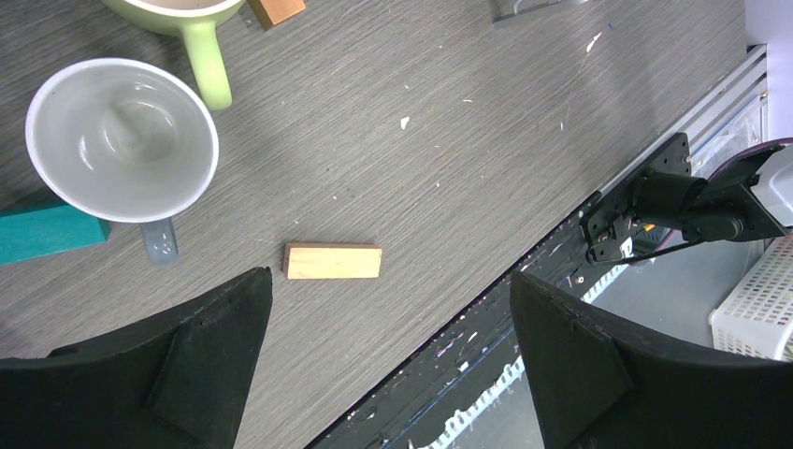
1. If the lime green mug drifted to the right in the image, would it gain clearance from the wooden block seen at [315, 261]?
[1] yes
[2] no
[2]
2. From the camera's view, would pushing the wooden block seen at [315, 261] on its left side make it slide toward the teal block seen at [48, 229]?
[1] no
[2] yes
[1]
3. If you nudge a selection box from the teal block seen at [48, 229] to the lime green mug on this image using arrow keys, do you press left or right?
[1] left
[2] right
[2]
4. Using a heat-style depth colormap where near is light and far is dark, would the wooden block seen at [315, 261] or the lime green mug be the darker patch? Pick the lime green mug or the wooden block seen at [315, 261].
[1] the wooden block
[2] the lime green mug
[1]
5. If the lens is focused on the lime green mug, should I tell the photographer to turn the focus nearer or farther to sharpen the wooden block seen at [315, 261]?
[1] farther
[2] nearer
[1]
